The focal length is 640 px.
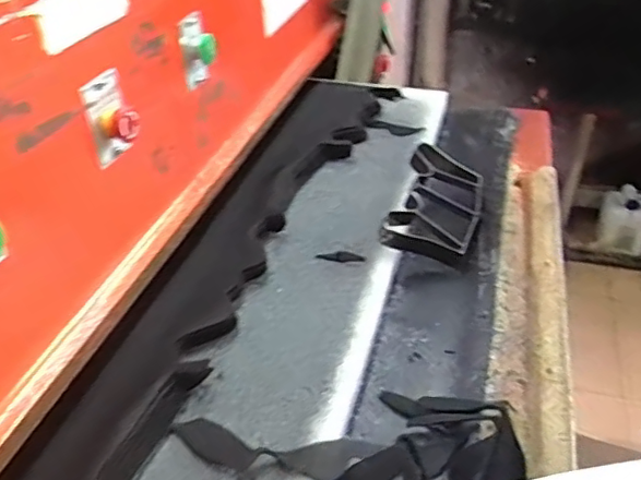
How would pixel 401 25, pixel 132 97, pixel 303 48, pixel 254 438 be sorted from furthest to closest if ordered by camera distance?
pixel 401 25, pixel 303 48, pixel 132 97, pixel 254 438

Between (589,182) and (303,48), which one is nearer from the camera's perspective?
(303,48)

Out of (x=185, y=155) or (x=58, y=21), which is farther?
(x=185, y=155)

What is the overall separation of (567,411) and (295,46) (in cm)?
83.6

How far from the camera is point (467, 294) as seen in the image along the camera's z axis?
868 millimetres

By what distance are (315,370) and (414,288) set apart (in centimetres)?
22.3

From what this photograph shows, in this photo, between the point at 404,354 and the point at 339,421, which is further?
the point at 404,354

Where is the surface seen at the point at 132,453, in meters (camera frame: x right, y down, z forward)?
(-0.180, 0.206, 0.625)

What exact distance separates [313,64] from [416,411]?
0.829 m

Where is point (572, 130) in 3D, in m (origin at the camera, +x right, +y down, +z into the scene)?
(0.957, -0.416, 2.362)

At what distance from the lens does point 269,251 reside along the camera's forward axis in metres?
0.918

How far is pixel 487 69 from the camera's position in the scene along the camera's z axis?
8.020 ft

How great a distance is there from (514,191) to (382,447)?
590 millimetres

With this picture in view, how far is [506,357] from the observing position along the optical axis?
758 mm

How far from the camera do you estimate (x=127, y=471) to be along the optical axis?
2.018 feet

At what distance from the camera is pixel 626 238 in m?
2.514

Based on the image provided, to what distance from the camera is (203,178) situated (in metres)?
0.906

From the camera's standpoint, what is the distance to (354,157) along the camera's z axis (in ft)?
3.697

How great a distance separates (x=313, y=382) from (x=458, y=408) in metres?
0.162

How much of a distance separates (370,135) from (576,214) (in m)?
1.679

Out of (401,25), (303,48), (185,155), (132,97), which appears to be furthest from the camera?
(401,25)

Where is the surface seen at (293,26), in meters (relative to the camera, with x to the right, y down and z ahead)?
(-0.050, -0.397, 1.189)

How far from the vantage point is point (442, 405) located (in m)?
0.696
